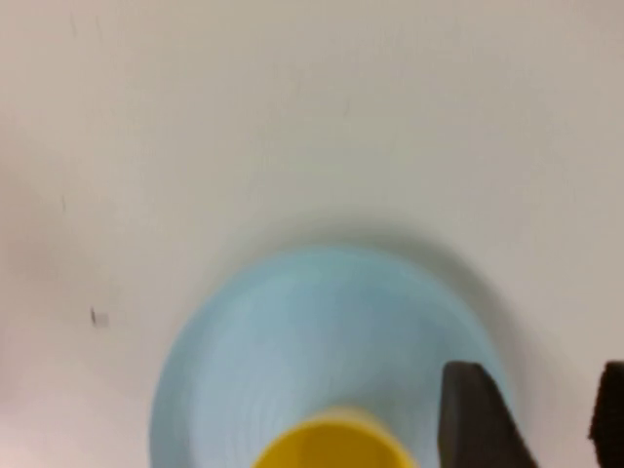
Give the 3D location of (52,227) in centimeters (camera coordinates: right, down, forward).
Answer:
(-14.5, -0.7, 34.1)

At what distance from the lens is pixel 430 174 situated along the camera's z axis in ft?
1.033

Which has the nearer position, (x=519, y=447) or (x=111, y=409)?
(x=519, y=447)

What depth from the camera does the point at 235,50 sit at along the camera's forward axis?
328 millimetres

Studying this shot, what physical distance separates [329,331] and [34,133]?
204mm

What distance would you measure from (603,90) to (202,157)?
21.3cm

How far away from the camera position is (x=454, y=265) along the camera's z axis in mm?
312

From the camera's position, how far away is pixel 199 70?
331 millimetres

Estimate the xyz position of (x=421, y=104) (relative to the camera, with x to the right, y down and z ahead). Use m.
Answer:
(0.063, -0.073, 0.315)

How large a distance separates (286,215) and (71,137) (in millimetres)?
132

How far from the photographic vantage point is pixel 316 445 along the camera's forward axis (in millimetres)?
303

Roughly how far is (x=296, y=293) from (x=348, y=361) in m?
0.046

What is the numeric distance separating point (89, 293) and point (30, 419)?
0.080m

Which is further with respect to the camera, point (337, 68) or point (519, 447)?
point (337, 68)

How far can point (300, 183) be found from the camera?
1.064 ft

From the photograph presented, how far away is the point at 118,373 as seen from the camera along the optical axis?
1.100 feet

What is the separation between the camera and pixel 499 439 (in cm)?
8.3

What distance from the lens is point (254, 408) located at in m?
0.323

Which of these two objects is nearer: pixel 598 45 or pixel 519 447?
pixel 519 447

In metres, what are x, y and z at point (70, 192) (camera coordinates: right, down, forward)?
(-0.134, -0.028, 0.340)

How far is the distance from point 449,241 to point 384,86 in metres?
0.090
